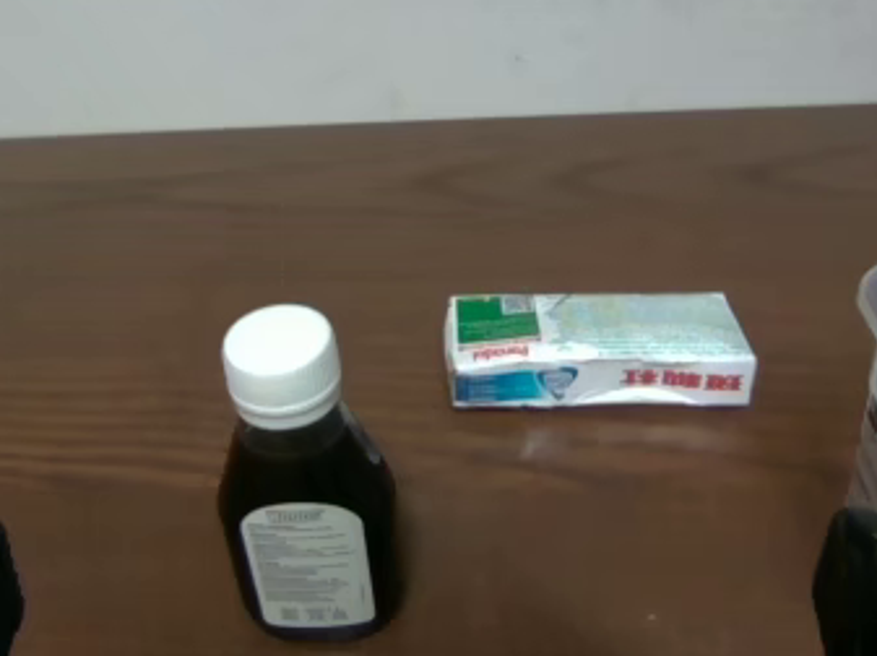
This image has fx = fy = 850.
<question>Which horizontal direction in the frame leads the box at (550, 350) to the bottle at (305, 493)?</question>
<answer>Left.</answer>
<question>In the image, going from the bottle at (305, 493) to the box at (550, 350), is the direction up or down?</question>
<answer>Up.</answer>
